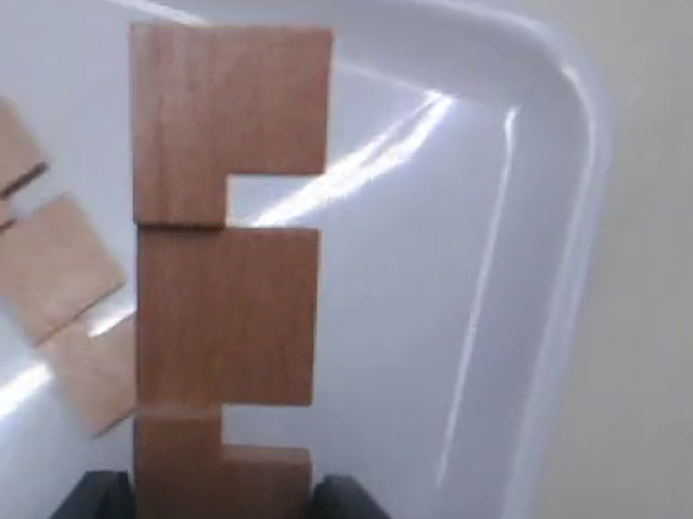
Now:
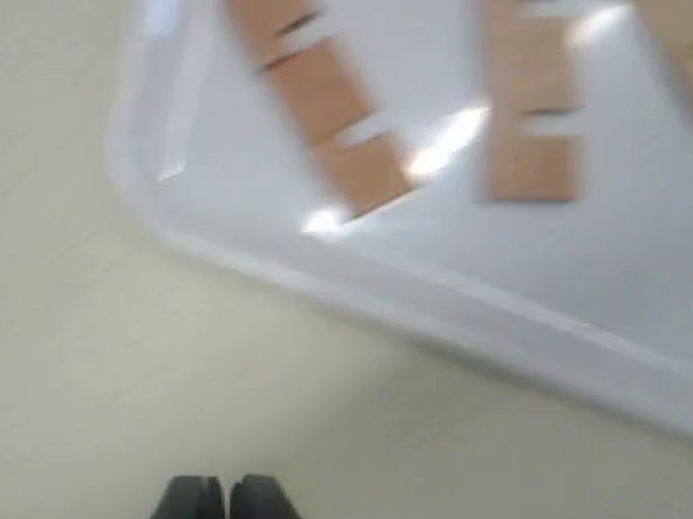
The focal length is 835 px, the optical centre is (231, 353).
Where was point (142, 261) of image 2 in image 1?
out of view
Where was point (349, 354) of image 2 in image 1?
out of view
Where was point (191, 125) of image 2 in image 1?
out of view
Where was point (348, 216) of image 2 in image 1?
out of view
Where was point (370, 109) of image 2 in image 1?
out of view
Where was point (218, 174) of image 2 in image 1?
out of view
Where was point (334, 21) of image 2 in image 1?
out of view
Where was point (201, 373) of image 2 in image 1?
out of view
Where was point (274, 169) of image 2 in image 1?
out of view
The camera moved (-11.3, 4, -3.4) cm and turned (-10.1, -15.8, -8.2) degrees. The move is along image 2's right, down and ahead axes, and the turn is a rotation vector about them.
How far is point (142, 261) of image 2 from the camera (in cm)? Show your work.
Same point in image 1: out of view, so can't triangulate
Depth: about 26.6 cm
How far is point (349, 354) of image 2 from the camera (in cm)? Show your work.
Same point in image 1: out of view, so can't triangulate
Depth: about 25.4 cm
